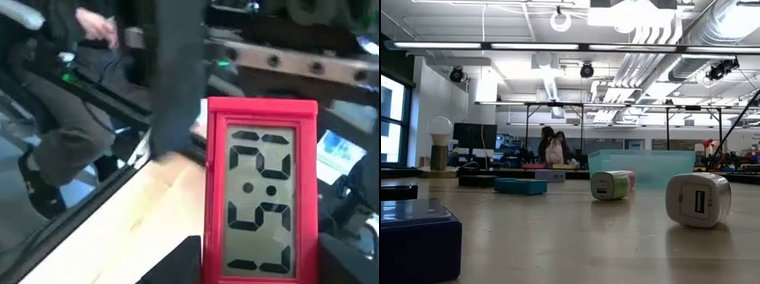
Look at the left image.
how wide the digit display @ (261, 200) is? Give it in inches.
0.8 inches.

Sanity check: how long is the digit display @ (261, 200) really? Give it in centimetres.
4.6 centimetres.

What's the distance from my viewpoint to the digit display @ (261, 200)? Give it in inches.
4.1 inches.

